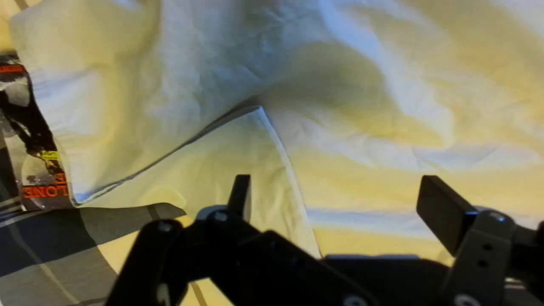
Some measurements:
i need the depth for the dark cover at (36,170)
Roughly 13.9 inches

The rumpled pale cloth at (340,106) — depth?
Roughly 11.2 inches

How far into the scene is the spot at (420,114), counting from the camera?
Roughly 11.1 inches

Tell me the distance from the camera to the spot at (469,196).
Roughly 11.6 inches

which of the spot at (178,119) and the spot at (262,241) does the camera see from farther away
The spot at (178,119)

